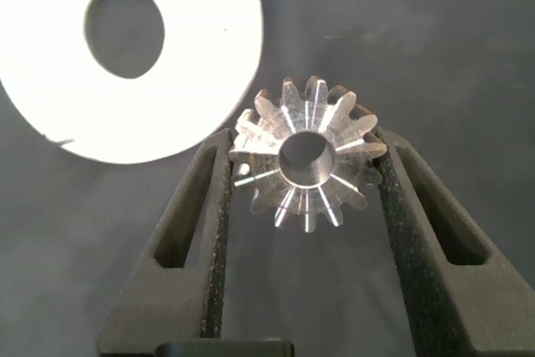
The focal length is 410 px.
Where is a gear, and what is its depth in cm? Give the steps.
Location: (327, 146)
Opposite edges: (236, 139), (372, 166)
Span in the image = √((372 - 236)² + (166 - 139)²) = 139 px
Actual span ≈ 3.7 cm
Distance from the camera = focal length × actual span / span in the image = 410 × 3.7 / 139 = 10.9 cm
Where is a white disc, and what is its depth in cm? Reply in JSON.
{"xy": [123, 121], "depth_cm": 21.9}
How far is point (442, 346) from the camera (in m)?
0.074
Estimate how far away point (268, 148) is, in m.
0.108
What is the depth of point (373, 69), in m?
0.215
